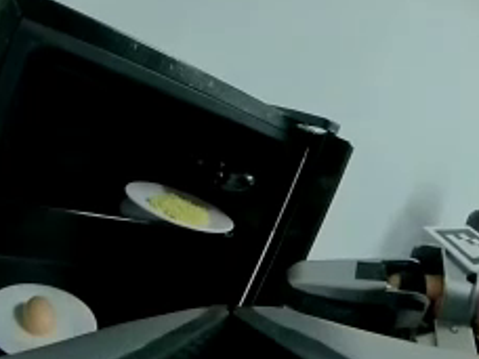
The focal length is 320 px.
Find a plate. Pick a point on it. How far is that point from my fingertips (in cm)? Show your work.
Where the fingertips would meet: at (248, 298), depth ≈ 11.0 cm
Plate: at (137, 192), depth ≈ 40.1 cm
Ahead = object depth - fingertip depth = 40.1 - 11.0 = 29.1 cm
Right of the fingertips ≈ -12.4 cm
Down from the fingertips ≈ -0.3 cm
Distance = √(ahead² + right² + down²) = √(29.1² + (-12.4)² + (-0.3)²) = 31.6 cm
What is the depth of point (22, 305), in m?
0.364
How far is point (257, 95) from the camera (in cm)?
99.9
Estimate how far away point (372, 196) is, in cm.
115.6
